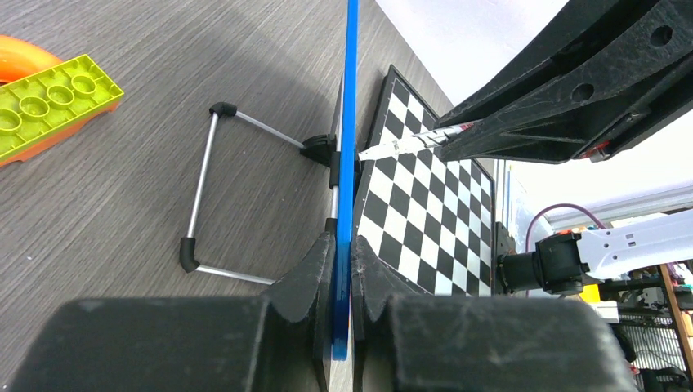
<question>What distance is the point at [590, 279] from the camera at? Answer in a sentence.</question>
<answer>From where the picture was taken, the point at [590, 279] is about 49.8 centimeters away.</answer>
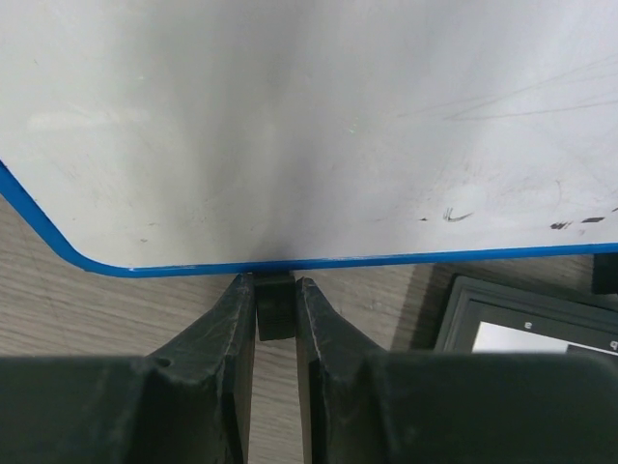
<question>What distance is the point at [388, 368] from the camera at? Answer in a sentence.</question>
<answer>From where the picture was taken, the point at [388, 368] is about 3.5 centimeters away.</answer>
